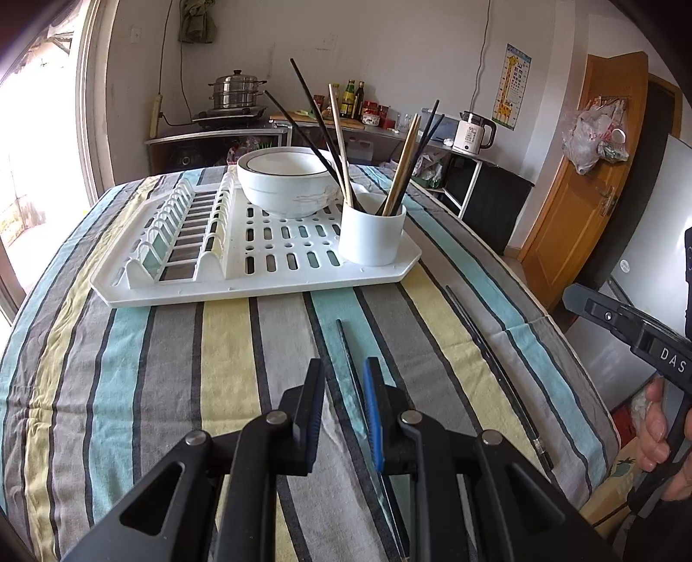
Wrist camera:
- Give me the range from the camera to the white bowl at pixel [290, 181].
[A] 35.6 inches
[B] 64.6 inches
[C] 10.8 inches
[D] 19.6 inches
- [C] 10.8 inches
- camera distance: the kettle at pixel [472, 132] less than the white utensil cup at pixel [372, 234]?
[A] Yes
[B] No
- [B] No
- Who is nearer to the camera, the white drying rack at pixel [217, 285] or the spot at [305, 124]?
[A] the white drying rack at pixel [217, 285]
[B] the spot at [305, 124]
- [A] the white drying rack at pixel [217, 285]
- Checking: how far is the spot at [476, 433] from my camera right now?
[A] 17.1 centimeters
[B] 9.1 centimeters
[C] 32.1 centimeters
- [A] 17.1 centimeters
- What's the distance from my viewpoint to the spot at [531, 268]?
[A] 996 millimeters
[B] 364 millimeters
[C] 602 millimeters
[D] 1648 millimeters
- [D] 1648 millimeters
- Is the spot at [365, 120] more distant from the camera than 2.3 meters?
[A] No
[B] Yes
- [A] No
